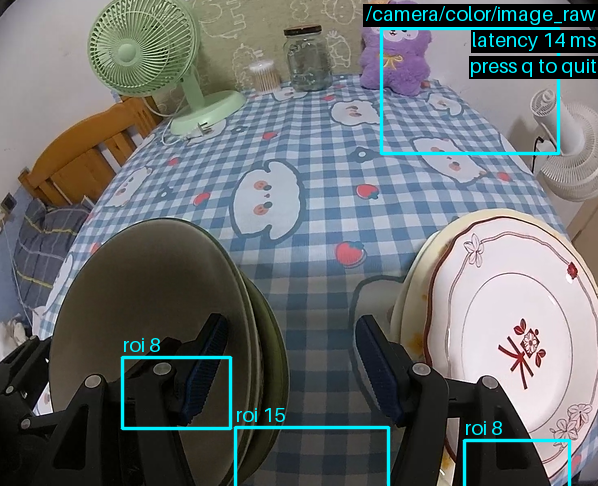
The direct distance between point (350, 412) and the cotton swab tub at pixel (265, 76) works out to 21.5 inches.
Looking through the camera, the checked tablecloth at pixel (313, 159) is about 11.3 inches away.
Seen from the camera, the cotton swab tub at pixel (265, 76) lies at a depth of 16.8 inches.
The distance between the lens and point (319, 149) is 11.8 inches.
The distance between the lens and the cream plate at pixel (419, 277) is 5.3 inches.
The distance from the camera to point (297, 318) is 7.0 inches.
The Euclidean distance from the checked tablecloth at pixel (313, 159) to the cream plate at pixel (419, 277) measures 7.9 inches.
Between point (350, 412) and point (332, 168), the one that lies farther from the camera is point (332, 168).
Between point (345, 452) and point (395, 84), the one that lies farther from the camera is point (395, 84).
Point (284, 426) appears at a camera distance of 5.2 inches.
